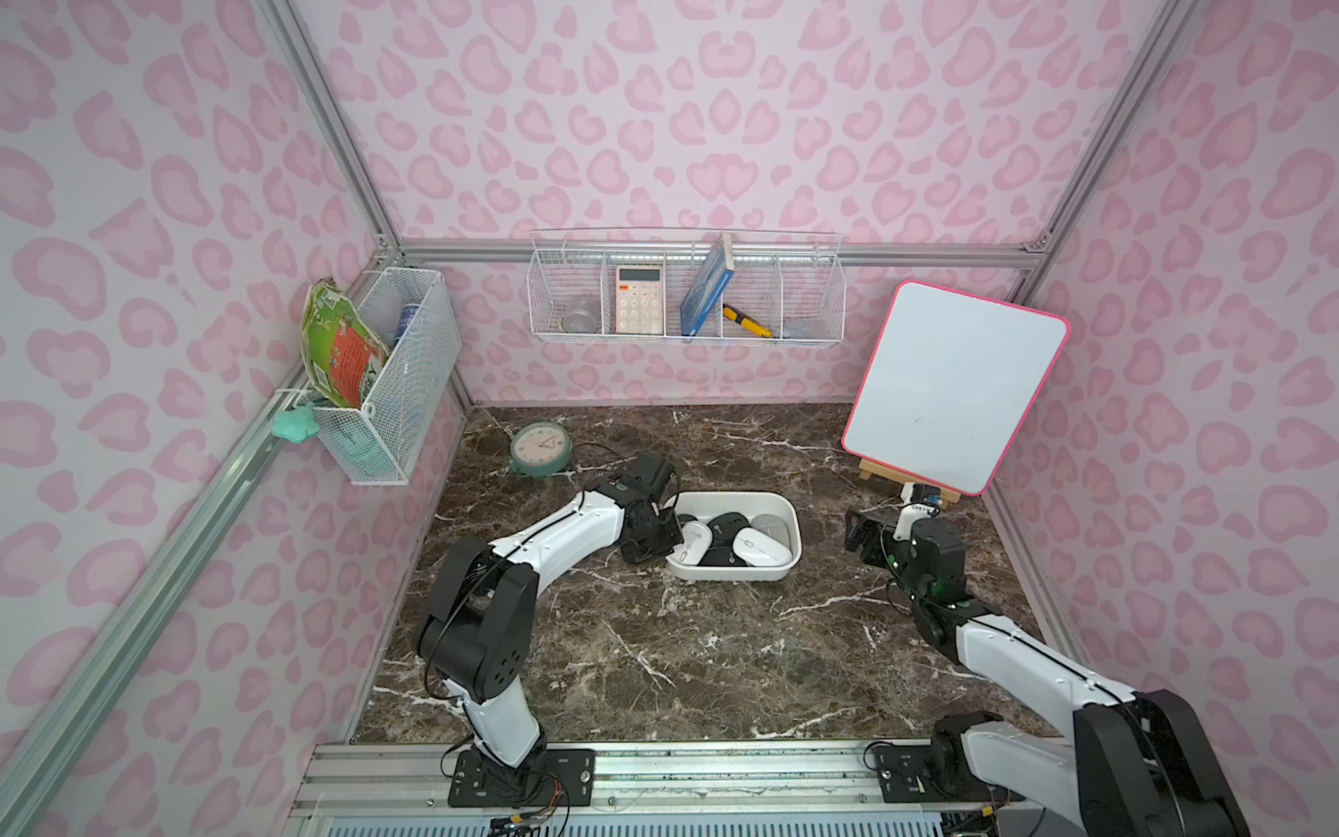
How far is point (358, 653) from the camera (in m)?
0.885
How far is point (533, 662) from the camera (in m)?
0.858
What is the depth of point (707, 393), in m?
1.261
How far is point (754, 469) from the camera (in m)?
1.113
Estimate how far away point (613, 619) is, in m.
0.905
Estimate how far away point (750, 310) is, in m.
1.072
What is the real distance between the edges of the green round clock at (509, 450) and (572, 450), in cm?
13.4
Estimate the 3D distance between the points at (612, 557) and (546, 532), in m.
0.442
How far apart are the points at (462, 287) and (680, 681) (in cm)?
84.9
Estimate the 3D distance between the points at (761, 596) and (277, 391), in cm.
79.7
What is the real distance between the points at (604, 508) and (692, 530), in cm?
34.4
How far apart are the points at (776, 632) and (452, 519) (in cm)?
65.9
